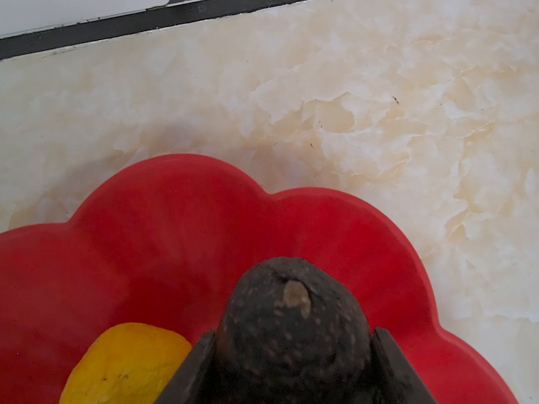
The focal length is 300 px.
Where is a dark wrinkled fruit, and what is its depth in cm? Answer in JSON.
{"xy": [292, 381], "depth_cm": 6.7}
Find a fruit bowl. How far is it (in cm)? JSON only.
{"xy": [148, 257], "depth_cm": 14.6}
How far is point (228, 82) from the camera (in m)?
0.214
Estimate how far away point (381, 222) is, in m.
0.134
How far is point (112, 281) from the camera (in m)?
0.143
